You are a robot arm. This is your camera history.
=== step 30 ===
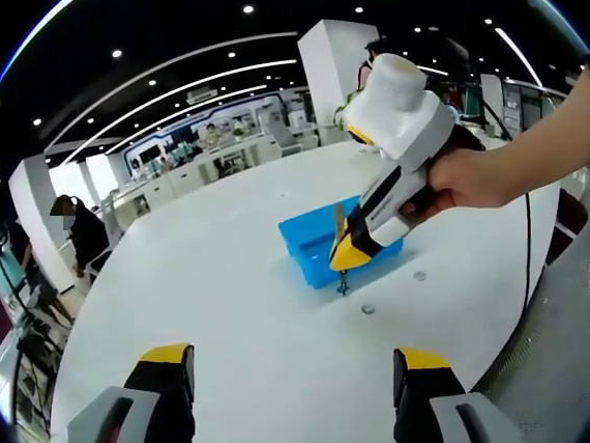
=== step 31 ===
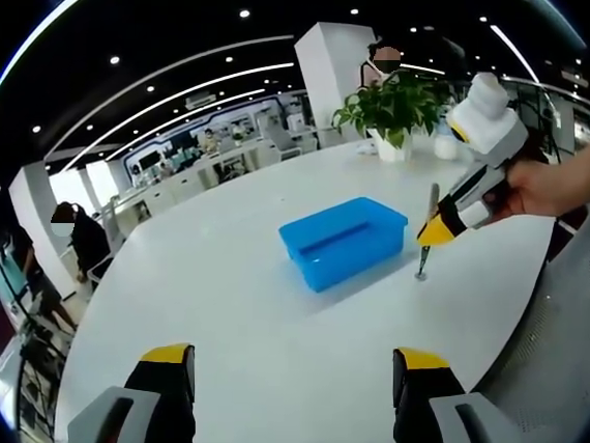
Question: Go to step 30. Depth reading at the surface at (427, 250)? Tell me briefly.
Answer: Estimated at 293 millimeters.

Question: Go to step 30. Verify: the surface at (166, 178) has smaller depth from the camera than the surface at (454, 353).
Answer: no

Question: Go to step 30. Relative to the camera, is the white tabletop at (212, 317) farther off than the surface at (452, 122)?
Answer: yes

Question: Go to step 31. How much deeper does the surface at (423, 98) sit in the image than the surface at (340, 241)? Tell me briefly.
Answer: 192 millimeters, approximately.

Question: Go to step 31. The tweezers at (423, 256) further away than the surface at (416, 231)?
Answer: no

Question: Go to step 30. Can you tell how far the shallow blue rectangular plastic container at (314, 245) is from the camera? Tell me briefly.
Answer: Somewhere near 364 millimeters.

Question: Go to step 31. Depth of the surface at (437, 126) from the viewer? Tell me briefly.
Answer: Roughly 634 millimeters.

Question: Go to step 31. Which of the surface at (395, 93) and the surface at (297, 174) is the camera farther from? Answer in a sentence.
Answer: The surface at (297, 174) sits farther back.

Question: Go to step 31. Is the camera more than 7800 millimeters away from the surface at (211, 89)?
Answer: no

